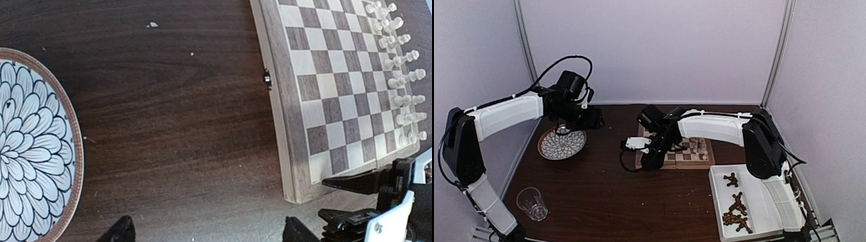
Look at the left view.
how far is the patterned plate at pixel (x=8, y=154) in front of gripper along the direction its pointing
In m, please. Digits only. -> 0.089
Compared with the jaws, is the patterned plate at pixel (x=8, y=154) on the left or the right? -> left
